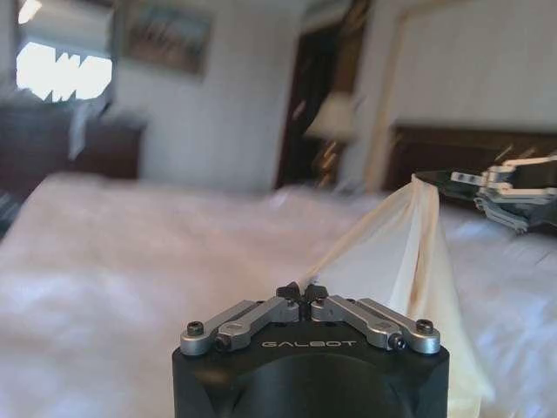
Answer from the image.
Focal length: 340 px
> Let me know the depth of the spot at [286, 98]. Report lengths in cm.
~393.4 cm
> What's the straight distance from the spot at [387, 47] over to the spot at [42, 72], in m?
~2.800 m
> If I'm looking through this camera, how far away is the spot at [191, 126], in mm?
~3528 mm
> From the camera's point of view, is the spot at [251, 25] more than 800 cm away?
no
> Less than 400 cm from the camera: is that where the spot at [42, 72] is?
yes
